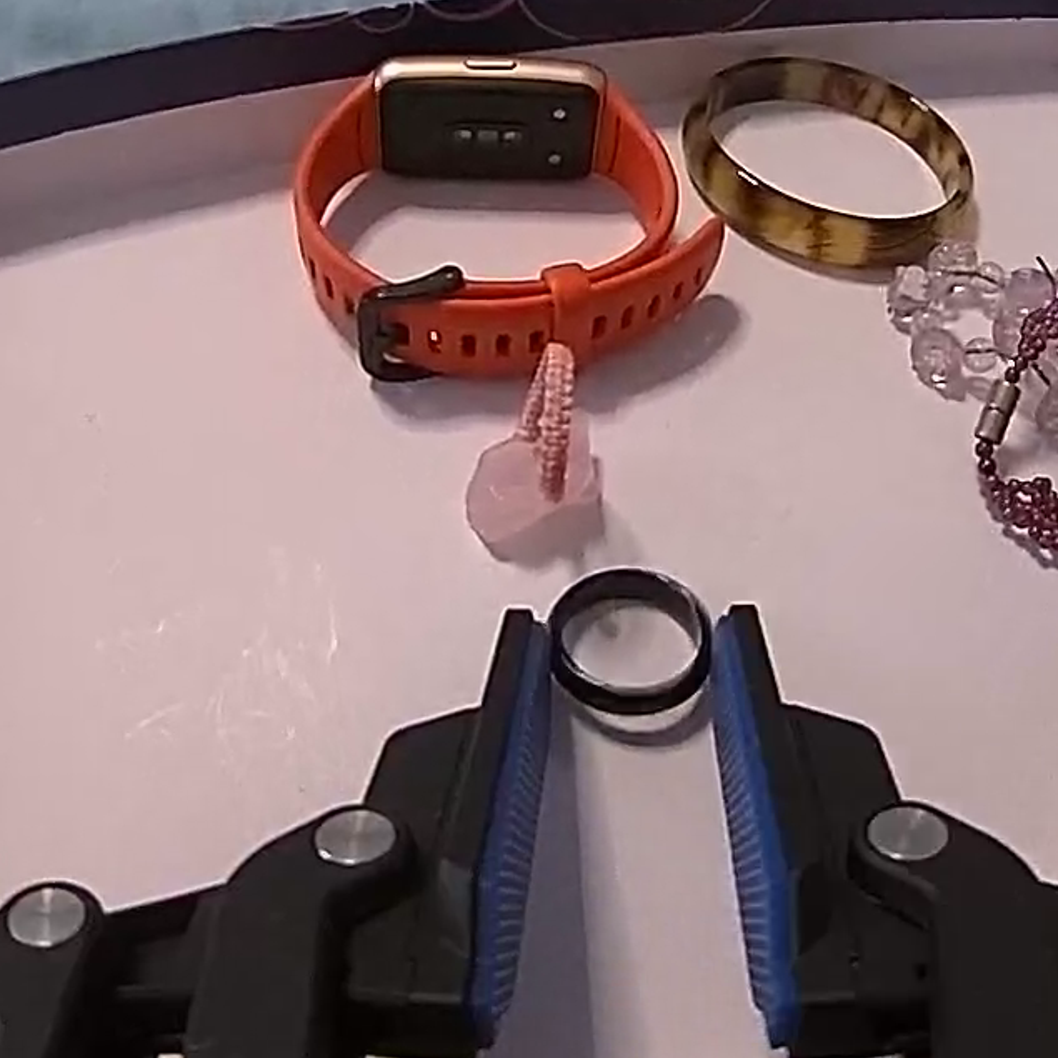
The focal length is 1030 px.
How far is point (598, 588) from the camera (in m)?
0.140
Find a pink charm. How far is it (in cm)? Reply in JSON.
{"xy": [535, 475], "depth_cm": 14.4}
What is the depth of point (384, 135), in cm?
18.3
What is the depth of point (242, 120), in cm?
18.1
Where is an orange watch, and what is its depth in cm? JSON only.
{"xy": [415, 115], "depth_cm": 18.1}
